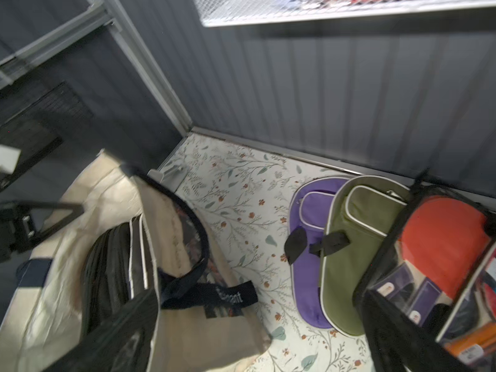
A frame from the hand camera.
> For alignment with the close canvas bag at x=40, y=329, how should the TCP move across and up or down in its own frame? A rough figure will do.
Left: 31 cm and down: 22 cm
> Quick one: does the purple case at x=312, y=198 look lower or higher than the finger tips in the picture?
Higher
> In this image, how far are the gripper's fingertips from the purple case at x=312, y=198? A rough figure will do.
39 cm
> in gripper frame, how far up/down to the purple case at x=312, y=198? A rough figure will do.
Down: 15 cm
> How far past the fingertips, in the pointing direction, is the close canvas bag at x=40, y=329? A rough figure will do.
11 cm
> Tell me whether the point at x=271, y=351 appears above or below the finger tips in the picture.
Below
